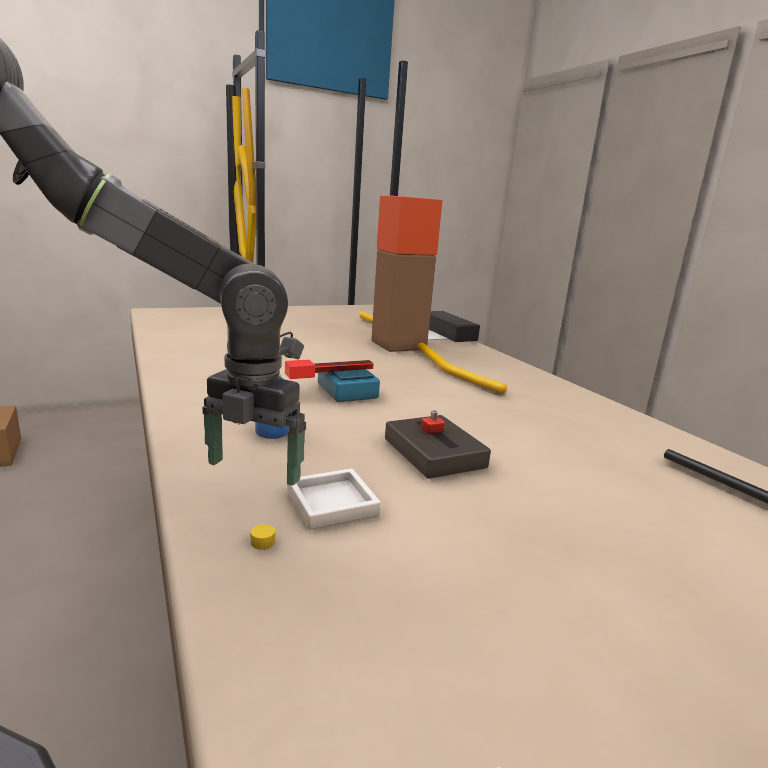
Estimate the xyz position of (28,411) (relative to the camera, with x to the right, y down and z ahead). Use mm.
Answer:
(-1990, 154, 2966)

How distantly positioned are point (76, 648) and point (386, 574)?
4.251ft

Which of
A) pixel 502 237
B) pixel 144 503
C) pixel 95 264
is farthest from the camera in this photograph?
pixel 502 237

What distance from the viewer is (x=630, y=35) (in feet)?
9.547

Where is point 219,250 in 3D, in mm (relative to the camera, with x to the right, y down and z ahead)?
(-202, -164, 650)

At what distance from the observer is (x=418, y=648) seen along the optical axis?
0.552m

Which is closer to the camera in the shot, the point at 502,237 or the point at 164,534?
the point at 164,534

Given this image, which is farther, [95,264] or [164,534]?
[95,264]

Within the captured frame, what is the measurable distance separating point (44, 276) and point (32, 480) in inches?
45.36

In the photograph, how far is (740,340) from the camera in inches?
97.09

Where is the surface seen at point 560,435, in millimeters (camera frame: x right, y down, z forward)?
(372, 109, 1118)

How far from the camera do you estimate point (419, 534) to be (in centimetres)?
74.4

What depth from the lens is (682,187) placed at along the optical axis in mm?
2659

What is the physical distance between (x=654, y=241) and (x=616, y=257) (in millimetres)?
248

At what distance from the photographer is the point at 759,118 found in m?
2.321

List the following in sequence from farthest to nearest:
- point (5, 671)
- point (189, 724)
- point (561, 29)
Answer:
point (561, 29), point (5, 671), point (189, 724)

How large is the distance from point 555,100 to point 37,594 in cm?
369.7

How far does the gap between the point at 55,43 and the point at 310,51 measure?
4.164 ft

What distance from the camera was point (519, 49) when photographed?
11.719 ft

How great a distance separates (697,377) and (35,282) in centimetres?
346.1

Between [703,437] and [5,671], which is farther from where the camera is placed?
[703,437]

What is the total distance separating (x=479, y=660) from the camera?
1.780 ft

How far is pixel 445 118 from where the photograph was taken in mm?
3501
